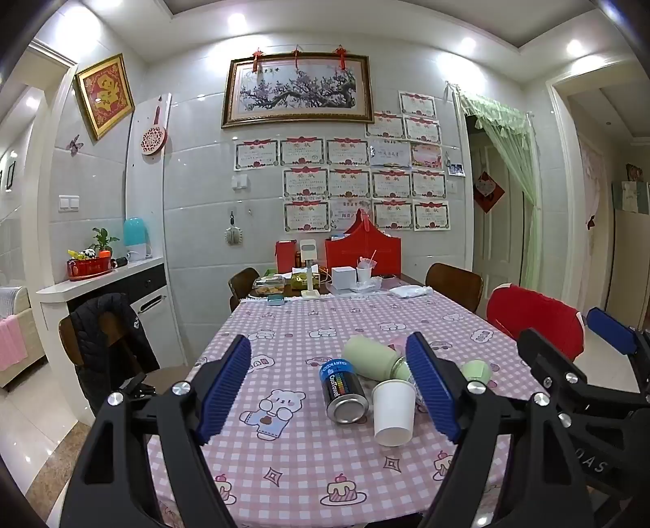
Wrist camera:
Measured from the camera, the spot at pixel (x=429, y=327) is 69.4 cm away.
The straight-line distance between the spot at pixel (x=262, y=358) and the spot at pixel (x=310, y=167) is 121.1 cm.
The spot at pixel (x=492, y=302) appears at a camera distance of 81.7 cm.
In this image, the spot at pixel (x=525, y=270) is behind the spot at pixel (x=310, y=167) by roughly 41.1 cm.
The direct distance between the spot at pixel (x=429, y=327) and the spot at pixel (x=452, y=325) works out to 7.7 cm.
